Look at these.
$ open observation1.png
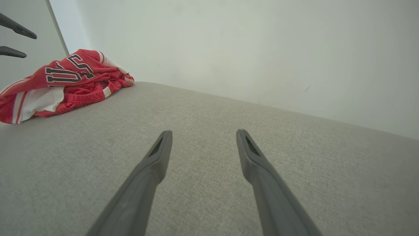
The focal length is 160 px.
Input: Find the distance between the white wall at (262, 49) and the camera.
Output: Approximately 18.1 in
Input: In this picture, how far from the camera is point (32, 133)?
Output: Approximately 10.7 in
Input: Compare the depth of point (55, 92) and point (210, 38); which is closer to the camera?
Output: Point (55, 92)
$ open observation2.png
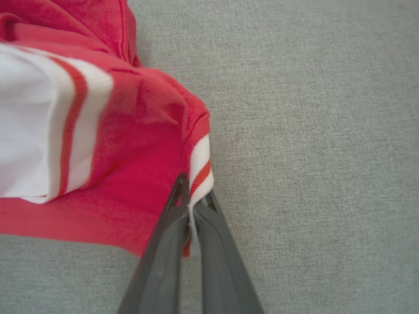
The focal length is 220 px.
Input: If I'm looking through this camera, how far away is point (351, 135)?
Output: Approximately 5.9 in
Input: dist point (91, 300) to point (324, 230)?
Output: Approximately 5.7 in
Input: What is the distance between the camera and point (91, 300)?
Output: Approximately 4.5 in
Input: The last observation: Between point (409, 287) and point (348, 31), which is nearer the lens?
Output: Point (409, 287)
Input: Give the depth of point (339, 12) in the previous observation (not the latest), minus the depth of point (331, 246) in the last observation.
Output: 8.4 in
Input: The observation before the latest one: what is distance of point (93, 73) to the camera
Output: Approximately 14.5 in
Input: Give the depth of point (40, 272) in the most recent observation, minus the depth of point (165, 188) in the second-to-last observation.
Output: -1.6 in
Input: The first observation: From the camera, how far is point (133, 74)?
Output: Approximately 32.8 in
